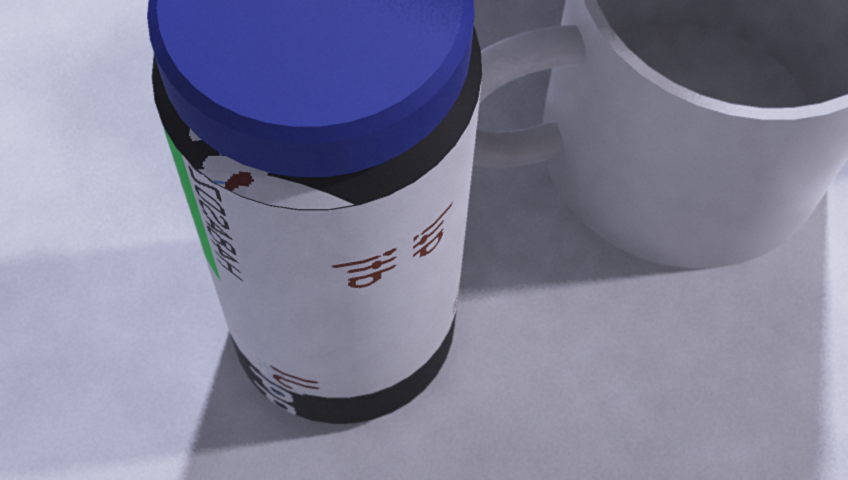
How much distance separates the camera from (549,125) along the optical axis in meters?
0.34

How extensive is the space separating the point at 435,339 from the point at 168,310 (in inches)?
3.32

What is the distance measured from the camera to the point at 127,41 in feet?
1.25

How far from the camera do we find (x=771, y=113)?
27.8cm

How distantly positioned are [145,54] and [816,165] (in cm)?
20.2

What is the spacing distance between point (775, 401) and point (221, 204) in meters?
0.18

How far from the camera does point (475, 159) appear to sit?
0.33 meters

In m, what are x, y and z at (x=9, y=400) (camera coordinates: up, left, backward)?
(-0.043, 0.111, -0.328)

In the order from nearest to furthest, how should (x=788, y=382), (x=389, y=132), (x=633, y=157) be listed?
(x=389, y=132) → (x=633, y=157) → (x=788, y=382)

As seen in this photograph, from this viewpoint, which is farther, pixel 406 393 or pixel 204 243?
pixel 406 393

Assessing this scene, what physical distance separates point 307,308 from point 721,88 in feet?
0.58

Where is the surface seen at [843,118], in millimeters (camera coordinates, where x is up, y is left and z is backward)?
(28, -98, -284)

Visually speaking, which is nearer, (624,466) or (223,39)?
(223,39)

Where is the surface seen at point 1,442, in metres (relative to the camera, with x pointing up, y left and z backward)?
(-0.053, 0.111, -0.322)

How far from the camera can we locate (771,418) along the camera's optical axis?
1.081 ft

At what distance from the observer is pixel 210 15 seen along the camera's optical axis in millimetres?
206

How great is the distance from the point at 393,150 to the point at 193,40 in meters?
0.04

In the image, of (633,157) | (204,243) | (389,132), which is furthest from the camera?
(633,157)

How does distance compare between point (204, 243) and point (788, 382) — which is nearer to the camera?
point (204, 243)

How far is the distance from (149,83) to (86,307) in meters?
0.07

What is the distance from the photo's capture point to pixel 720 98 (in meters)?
0.37

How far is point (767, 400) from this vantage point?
0.33m

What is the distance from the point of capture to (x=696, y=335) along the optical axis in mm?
340
